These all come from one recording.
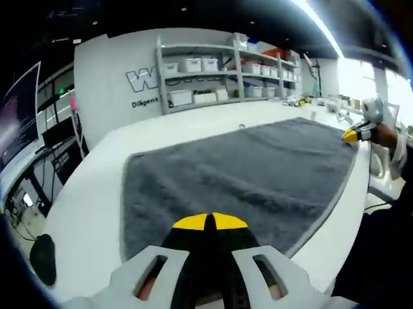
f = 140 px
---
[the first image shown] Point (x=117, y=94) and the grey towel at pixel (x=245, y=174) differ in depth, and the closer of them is the grey towel at pixel (x=245, y=174).
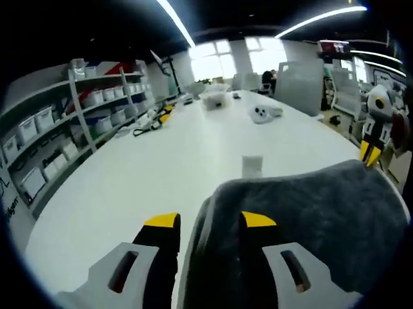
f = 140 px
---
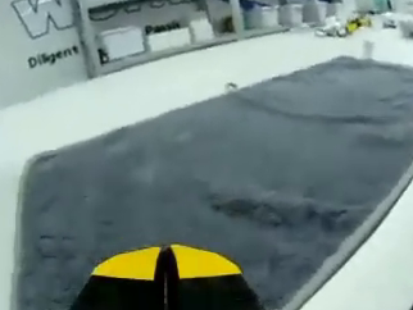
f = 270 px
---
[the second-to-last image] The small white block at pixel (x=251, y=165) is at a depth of 18 centimeters.
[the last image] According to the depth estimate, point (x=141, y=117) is 44 centimeters from the camera.
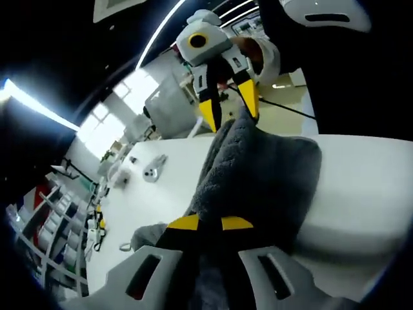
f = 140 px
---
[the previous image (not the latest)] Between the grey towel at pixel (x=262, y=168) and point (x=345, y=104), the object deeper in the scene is point (x=345, y=104).
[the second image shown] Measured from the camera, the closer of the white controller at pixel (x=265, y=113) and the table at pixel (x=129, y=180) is the table.
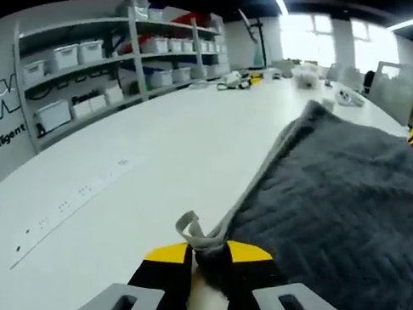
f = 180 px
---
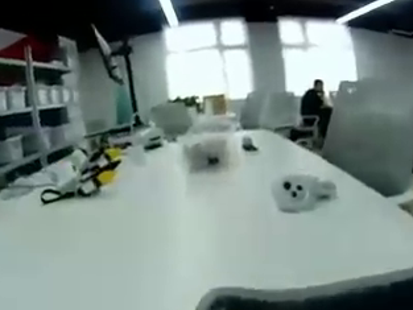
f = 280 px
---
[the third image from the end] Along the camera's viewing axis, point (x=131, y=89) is 468 centimeters out.
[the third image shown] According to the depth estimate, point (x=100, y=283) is 8 centimeters from the camera.
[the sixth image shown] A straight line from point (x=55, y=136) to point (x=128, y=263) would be 372 centimeters long.
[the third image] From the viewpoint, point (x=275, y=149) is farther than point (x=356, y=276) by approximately 14 centimeters.
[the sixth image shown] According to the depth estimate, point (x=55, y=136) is 347 centimeters from the camera.
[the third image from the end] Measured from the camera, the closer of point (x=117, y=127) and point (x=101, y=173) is point (x=101, y=173).
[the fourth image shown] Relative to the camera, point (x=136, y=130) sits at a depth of 342 centimeters.
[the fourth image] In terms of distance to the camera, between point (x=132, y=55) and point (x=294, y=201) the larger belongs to point (x=132, y=55).
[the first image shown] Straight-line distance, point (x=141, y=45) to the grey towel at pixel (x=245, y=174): 307 centimeters.
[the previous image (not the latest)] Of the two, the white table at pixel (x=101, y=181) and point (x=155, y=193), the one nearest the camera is point (x=155, y=193).
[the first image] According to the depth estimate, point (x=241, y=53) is 240 centimeters from the camera.
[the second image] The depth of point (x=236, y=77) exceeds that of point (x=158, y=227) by 298 centimeters.
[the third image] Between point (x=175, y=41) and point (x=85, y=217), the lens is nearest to point (x=85, y=217).
